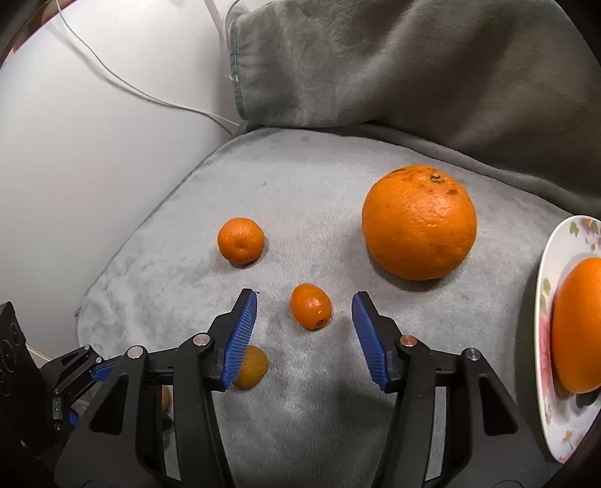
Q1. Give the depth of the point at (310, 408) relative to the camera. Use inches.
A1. about 4.0 in

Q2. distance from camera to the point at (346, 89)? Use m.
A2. about 0.200 m

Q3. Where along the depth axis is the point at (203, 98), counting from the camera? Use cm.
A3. about 29.0 cm

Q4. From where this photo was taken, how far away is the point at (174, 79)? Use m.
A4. about 0.240 m

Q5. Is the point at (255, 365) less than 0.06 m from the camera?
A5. no

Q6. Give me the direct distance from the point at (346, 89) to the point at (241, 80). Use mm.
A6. about 154 mm

